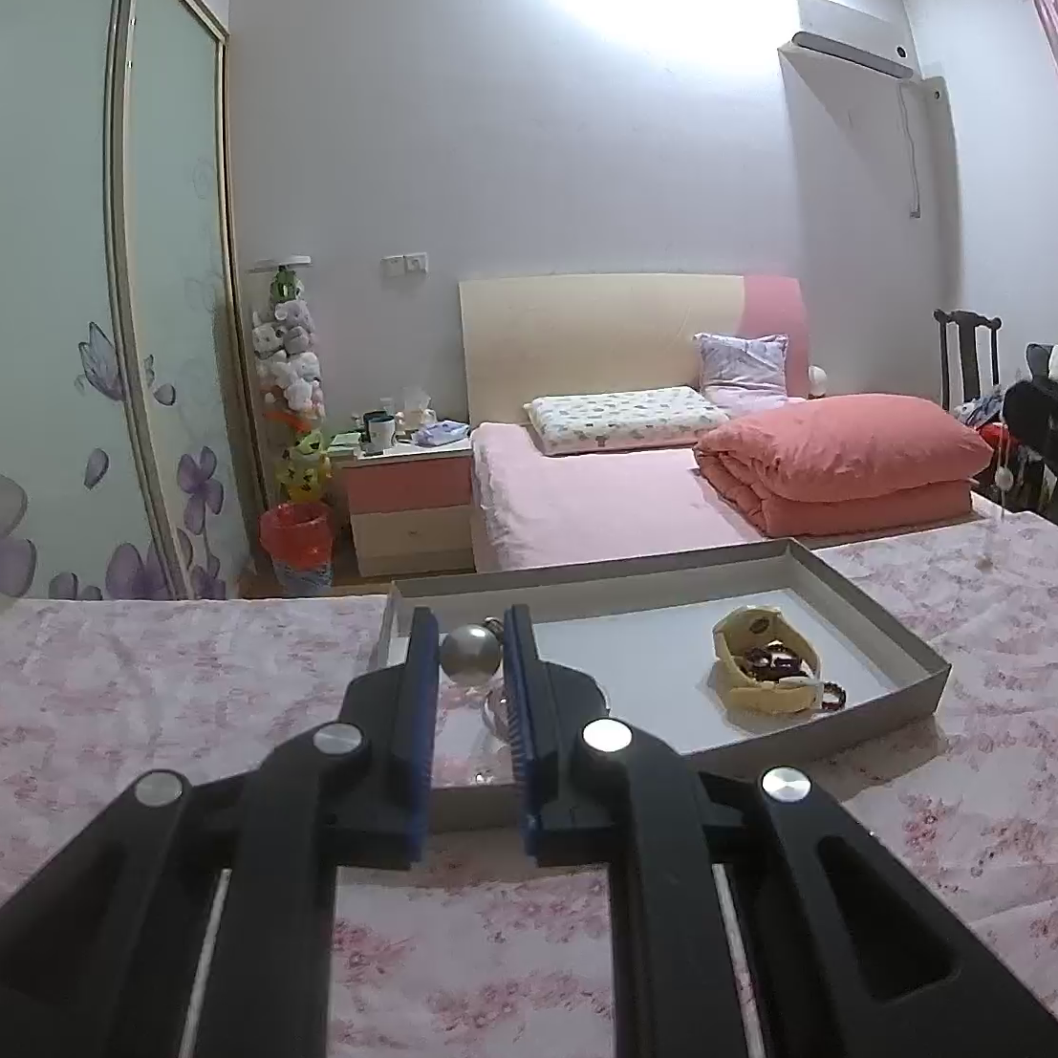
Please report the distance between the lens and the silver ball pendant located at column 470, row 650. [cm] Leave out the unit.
12.0
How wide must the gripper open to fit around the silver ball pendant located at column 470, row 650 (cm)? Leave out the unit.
1.3
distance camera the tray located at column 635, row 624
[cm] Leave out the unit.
39.8
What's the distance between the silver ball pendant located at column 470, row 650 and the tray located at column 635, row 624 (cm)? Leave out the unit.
30.8
